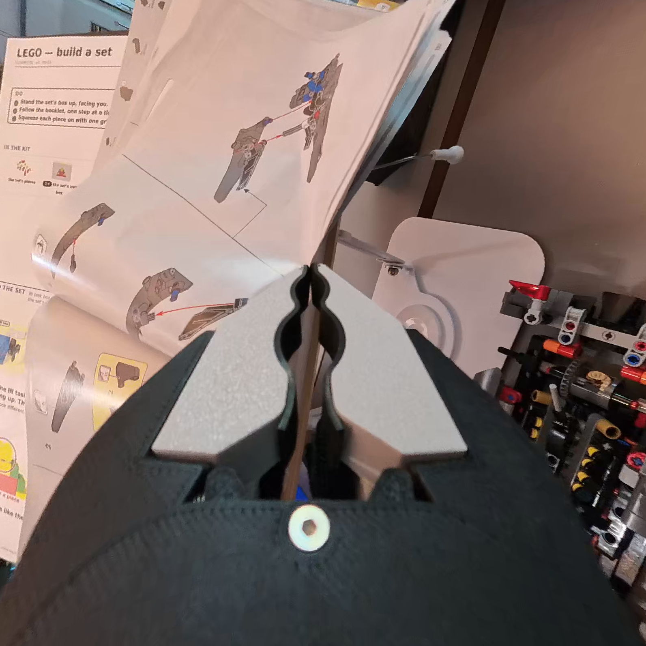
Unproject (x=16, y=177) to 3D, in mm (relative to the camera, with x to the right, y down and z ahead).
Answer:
(-255, -122, 254)

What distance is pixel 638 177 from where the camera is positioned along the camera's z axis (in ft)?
0.670

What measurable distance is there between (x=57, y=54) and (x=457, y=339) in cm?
40.7

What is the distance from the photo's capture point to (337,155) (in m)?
0.153

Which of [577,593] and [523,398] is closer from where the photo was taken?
[577,593]

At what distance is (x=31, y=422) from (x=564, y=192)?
42.5 cm

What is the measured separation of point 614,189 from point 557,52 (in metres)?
0.125

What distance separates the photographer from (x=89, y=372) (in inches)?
8.33

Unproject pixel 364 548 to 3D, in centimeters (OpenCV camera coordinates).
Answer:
(0.6, 3.2, 5.0)

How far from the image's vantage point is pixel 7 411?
0.887ft

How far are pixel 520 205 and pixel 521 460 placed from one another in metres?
0.260

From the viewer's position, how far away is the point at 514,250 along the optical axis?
0.857 ft

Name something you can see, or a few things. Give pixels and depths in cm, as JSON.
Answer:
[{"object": "instruction booklet", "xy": [243, 131], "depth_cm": 19.3}]

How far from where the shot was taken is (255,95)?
19.6 centimetres

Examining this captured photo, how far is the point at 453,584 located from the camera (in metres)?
0.047

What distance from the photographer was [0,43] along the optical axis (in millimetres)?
4206

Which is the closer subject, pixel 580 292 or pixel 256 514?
pixel 256 514

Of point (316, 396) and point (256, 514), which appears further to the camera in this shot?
point (316, 396)
